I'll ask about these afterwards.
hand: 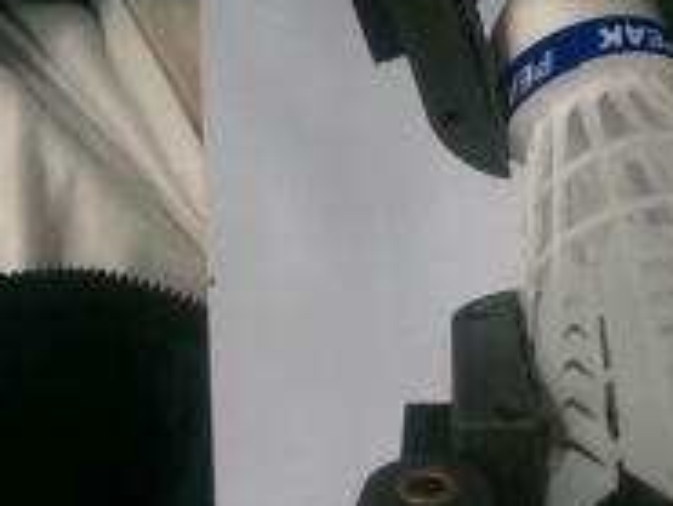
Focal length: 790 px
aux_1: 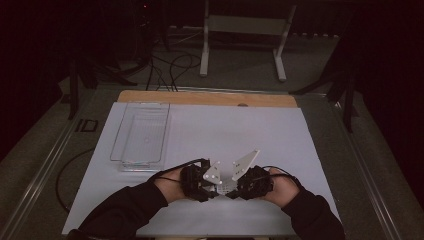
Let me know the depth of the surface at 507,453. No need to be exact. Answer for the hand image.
About 7 cm.
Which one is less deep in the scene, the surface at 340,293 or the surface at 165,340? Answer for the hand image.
The surface at 340,293 sits closer.
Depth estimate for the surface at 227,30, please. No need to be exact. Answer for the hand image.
About 25 cm.
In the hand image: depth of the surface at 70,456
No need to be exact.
I'd say 21 cm.
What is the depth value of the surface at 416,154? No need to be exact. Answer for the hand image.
Estimated at 22 cm.
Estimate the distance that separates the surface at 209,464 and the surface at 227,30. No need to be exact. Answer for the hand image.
Straight line: 13 cm.
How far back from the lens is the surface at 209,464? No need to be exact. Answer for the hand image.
About 22 cm.
